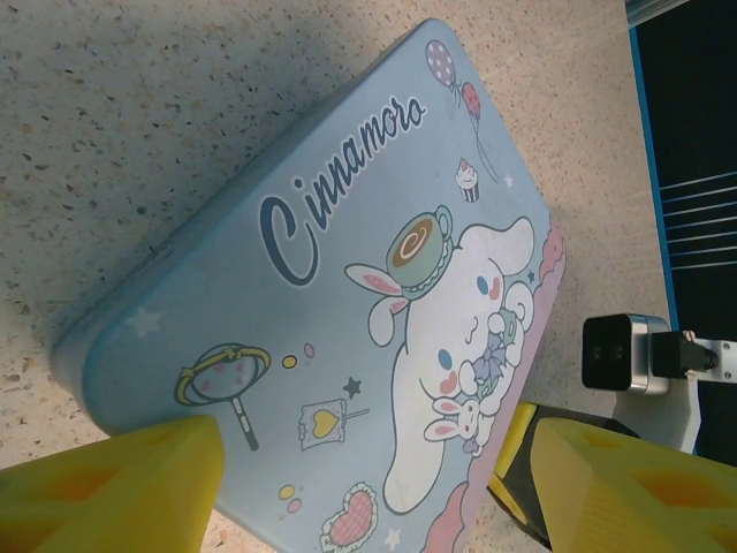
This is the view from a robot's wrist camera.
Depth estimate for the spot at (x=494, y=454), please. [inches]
6.5 in.
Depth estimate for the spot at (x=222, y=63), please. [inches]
7.5 in.
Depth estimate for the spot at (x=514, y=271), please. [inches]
7.2 in.
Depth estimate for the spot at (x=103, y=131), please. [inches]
6.2 in.
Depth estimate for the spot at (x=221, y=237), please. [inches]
4.0 in.
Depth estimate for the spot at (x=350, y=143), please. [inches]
5.1 in.
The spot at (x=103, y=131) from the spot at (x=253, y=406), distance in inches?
4.6 in.
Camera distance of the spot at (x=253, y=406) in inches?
4.1 in.
